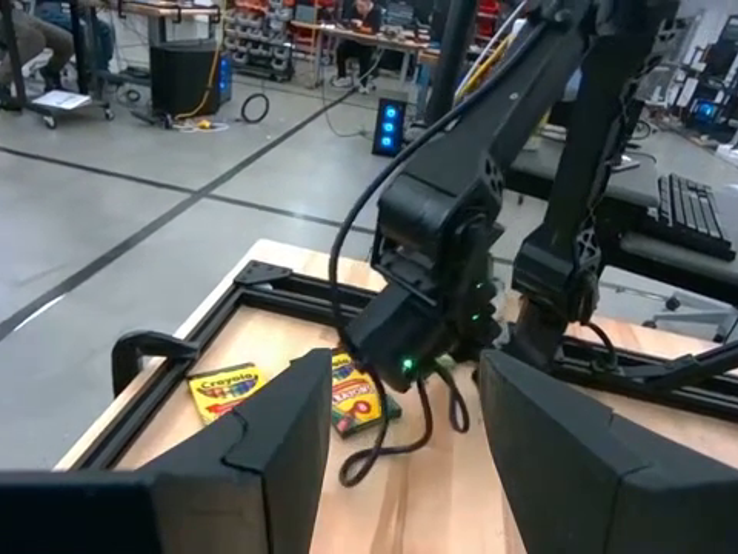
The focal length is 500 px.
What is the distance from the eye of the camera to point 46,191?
2666 mm

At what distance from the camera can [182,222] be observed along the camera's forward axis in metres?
2.64

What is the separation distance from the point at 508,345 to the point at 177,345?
1.158 ft

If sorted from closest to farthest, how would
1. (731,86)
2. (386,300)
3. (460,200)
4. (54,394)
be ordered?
1. (460,200)
2. (386,300)
3. (54,394)
4. (731,86)

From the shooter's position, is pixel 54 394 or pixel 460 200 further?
pixel 54 394

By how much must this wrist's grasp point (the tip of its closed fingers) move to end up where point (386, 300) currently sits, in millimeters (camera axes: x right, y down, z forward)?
(4, -2, 260)

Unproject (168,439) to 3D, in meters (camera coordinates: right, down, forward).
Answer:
(-0.173, 0.140, 0.424)

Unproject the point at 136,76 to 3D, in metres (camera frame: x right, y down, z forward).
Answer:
(-1.949, -1.677, 4.118)

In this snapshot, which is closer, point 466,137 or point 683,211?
point 466,137

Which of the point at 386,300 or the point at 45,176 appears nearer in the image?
the point at 386,300

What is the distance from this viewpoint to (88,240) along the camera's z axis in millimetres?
2313

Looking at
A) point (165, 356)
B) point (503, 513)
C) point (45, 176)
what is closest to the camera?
point (503, 513)

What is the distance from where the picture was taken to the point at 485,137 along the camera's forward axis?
33.5 cm

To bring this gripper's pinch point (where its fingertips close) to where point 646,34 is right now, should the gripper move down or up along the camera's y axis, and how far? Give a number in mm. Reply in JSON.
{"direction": "up", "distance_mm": 206}

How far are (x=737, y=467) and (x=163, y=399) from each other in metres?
0.58

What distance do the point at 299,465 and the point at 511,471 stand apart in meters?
0.04

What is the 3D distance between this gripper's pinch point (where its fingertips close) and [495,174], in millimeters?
254

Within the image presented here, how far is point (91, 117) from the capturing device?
150.75 inches

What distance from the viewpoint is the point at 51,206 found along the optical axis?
100.12 inches

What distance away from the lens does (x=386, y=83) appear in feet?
19.52

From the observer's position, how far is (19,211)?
243.8 centimetres

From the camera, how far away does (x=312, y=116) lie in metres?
4.96

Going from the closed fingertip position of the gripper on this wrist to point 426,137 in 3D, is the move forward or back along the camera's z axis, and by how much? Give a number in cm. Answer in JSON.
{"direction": "forward", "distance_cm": 25.0}

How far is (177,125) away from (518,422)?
442.3 cm

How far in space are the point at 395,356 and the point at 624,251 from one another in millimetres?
646

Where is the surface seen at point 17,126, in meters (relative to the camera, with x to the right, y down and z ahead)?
(-2.451, -1.045, 3.407)

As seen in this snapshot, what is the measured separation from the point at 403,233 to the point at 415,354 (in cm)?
9.1
